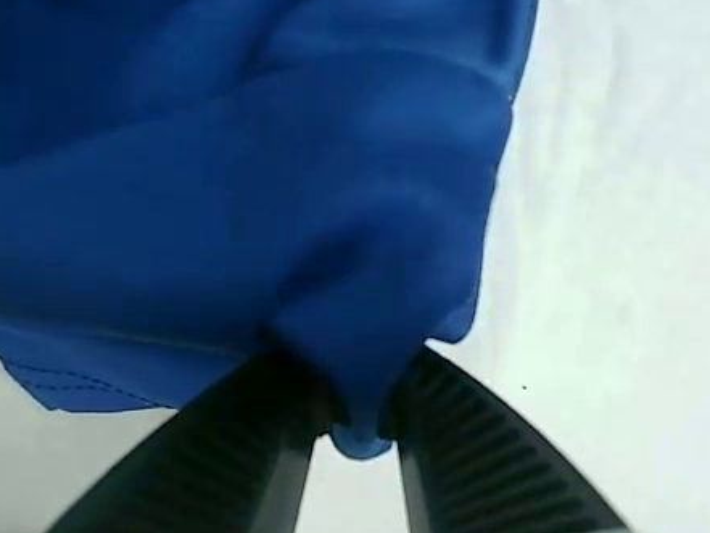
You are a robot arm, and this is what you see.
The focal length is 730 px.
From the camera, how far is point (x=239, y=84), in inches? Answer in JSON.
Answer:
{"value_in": 5.7}
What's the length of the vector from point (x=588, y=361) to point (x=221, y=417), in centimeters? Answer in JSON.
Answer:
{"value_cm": 11.6}
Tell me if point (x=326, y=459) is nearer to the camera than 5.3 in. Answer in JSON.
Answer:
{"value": false}
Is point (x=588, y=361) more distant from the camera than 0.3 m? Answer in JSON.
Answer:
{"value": false}
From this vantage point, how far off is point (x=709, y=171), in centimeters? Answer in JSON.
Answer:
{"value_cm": 17.9}
